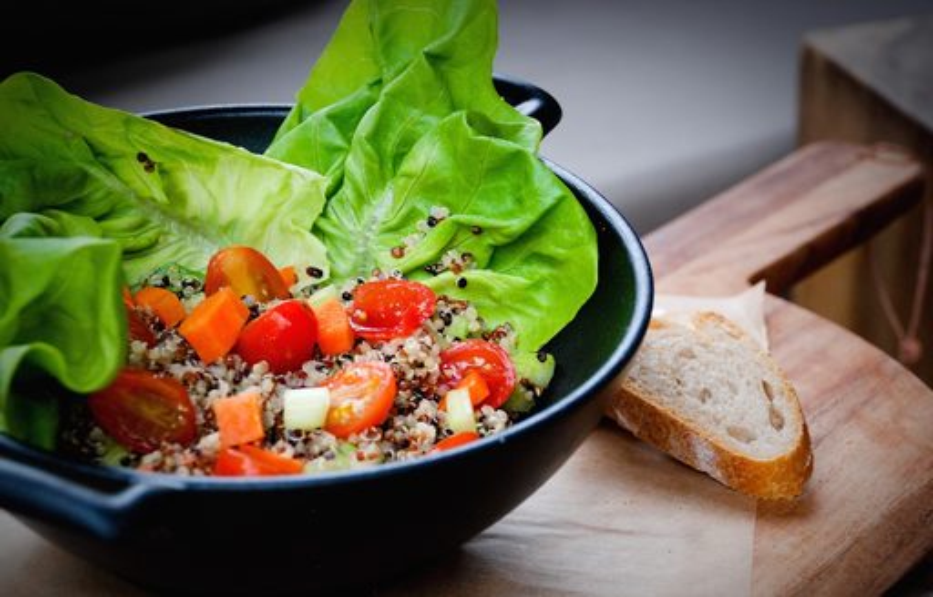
Query: Give your best guess for how wide the cherry tomato at <144, 410> is. [cm]
Result: 2
Query: wondering how long the cherry tomato at <144, 410> is
[cm]
Result: 3
Query: How far away from the viewer does the bowl handle at <529, 101> sit in cm?
Result: 62
Query: Need depth of the cherry tomato at <144, 410> from the camera. [cm]
Result: 51
